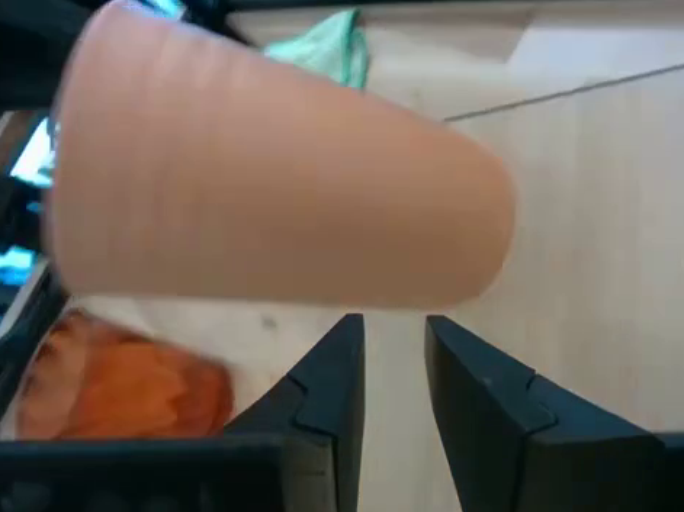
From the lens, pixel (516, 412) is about 6.4 centimetres away.
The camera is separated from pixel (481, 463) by 7.5 centimetres.
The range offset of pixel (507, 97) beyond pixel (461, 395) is 20.4 centimetres.
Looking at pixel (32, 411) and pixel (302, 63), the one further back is pixel (302, 63).
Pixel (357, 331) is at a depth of 9.3 centimetres.
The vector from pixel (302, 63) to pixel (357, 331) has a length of 39.5 centimetres.
